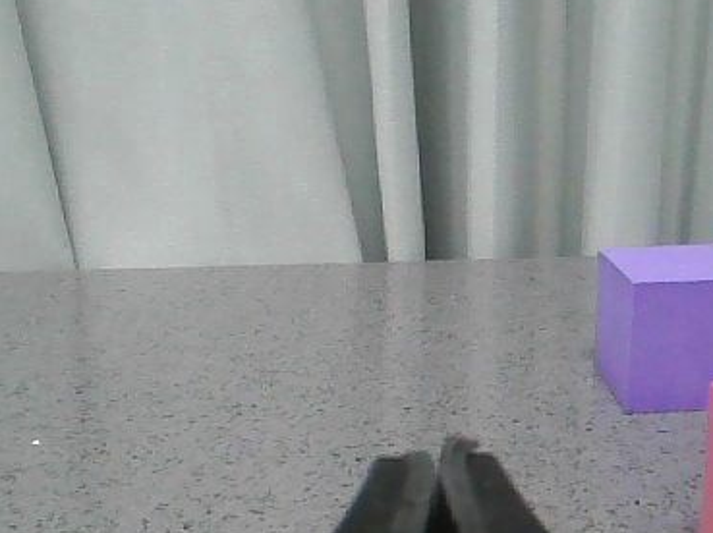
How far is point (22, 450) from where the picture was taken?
39.9 centimetres
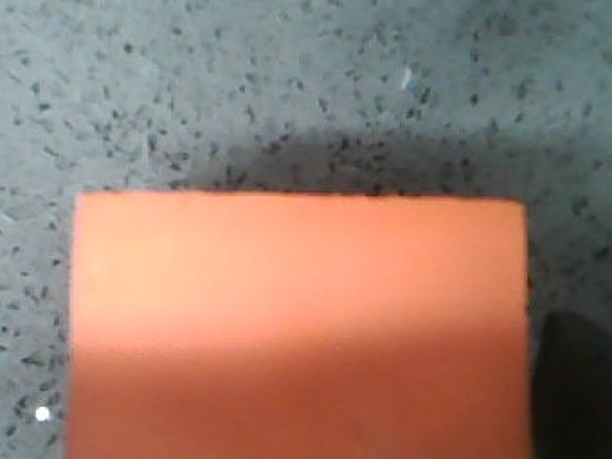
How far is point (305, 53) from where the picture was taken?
18.3 centimetres
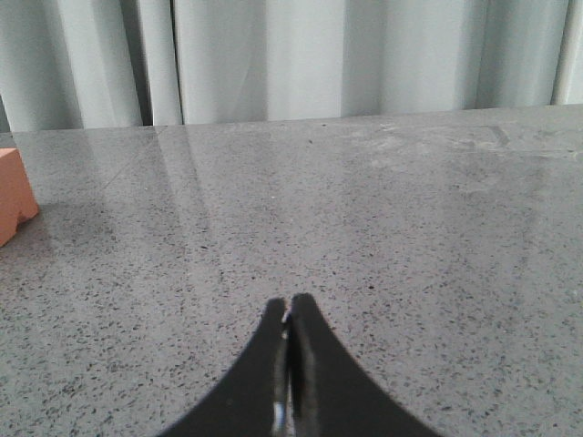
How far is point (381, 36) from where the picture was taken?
61.9 centimetres
